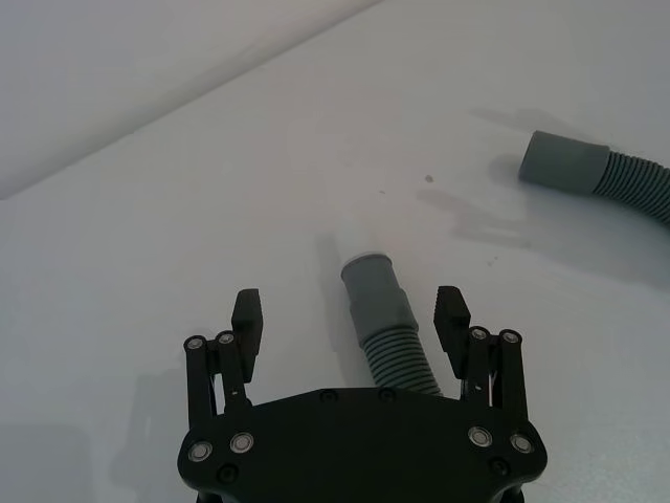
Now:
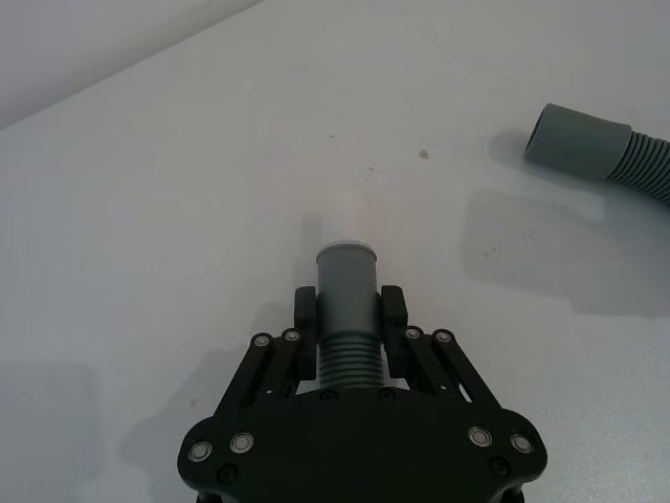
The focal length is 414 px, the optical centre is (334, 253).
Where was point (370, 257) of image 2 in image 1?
[391, 265]
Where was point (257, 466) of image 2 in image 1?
on the gripper
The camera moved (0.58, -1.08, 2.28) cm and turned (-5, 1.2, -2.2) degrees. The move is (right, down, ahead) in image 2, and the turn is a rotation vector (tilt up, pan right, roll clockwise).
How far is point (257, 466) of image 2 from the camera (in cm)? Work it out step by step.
Match in image 1: it moves with the camera, so can't triangulate
Depth ≈ 9.6 cm
